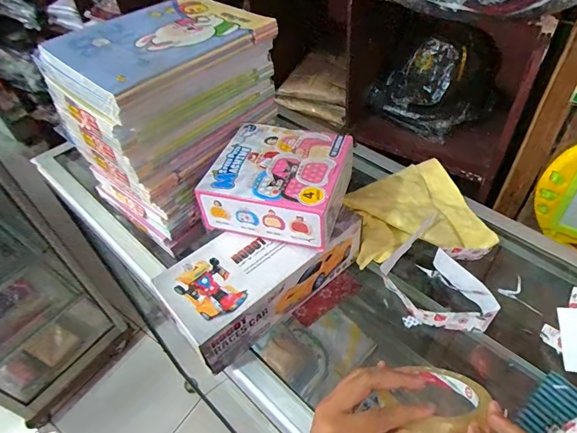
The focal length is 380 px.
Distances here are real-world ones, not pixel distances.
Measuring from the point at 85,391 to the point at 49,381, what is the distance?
21.4 centimetres

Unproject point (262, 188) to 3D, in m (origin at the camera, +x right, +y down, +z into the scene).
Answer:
(-0.026, -0.029, 0.394)

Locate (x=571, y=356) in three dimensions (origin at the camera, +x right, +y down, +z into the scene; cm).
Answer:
(28.7, 14.2, 37.6)

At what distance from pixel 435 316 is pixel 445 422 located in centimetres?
13.1

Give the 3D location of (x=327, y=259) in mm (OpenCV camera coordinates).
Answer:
(44, 48, 432)

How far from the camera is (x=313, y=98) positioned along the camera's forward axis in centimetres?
96.6

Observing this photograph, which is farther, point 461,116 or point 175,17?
point 461,116

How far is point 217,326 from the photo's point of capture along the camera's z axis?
0.36 metres

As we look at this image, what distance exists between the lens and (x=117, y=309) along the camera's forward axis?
4.518ft

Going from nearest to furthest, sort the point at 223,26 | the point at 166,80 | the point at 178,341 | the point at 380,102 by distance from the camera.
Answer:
the point at 166,80 < the point at 223,26 < the point at 380,102 < the point at 178,341

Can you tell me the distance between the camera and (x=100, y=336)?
134.6 cm

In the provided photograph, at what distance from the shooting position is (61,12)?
4.185 feet

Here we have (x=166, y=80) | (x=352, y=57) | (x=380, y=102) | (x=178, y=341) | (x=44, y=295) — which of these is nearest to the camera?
(x=166, y=80)

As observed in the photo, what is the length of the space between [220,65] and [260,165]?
12.0cm

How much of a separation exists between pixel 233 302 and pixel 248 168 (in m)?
0.14

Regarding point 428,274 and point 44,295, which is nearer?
point 428,274

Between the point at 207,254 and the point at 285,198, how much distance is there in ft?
0.35

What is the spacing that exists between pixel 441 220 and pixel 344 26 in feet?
1.51

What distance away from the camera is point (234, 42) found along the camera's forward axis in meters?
0.42

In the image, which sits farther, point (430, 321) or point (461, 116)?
point (461, 116)

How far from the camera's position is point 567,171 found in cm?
61.6

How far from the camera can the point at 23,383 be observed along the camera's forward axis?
1.21 metres

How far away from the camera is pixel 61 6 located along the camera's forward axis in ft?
4.18
